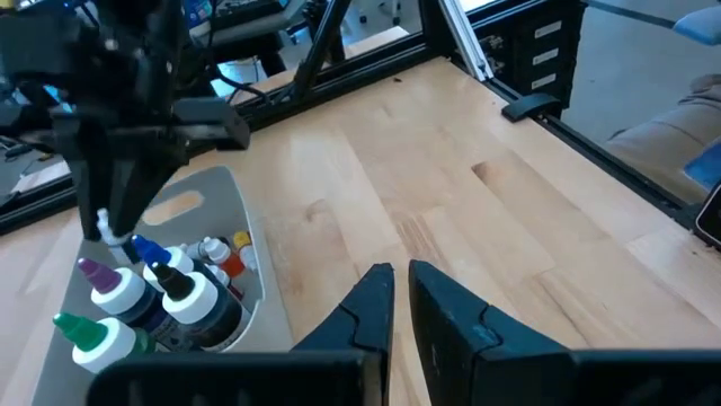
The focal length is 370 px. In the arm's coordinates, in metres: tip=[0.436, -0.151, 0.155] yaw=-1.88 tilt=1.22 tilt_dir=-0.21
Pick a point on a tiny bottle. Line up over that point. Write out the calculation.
Tiny bottle: pixel (201, 305)
Spot straight below the gripper: below the image
Error right in the image ≈ -0.124 m
Error up in the image ≈ 0.050 m
Image right, in the arm's axes = (cos(yaw), sin(yaw)) = (cos(-1.88), sin(-1.88)) = (-0.304, -0.953)
Image up, in the arm's axes = (-sin(yaw), cos(yaw)) = (0.953, -0.304)
Move = error right · image right + error up · image up = -0.124 · (-0.304, -0.953) + 0.050 · (0.953, -0.304) = (0.085, 0.103) m
Target = tip + move = (0.436, -0.151) + (0.085, 0.103) = (0.521, -0.048) m
Length of the move = √(0.085² + 0.103²) = 0.134 m
Lined up to begin with (within 0.02 m)? 0.134 ≥ 0.02, so no
